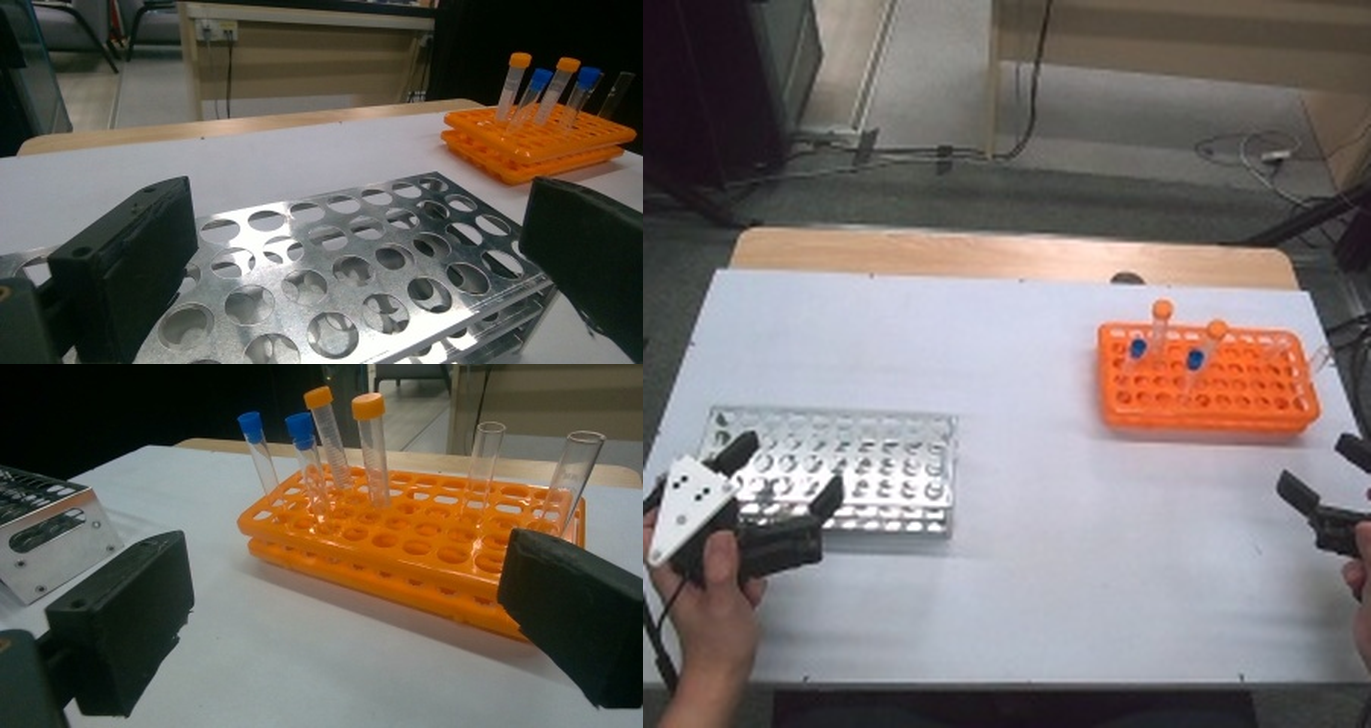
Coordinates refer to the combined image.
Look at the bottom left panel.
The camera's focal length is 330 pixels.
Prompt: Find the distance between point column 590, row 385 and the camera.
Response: 114.1 centimeters

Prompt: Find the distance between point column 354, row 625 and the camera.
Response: 23.2 centimeters

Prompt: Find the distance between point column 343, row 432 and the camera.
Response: 186.9 centimeters

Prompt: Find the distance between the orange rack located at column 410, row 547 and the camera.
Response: 22.0 centimeters

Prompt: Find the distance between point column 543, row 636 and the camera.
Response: 7.7 centimeters

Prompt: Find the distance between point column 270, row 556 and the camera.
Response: 28.2 centimeters

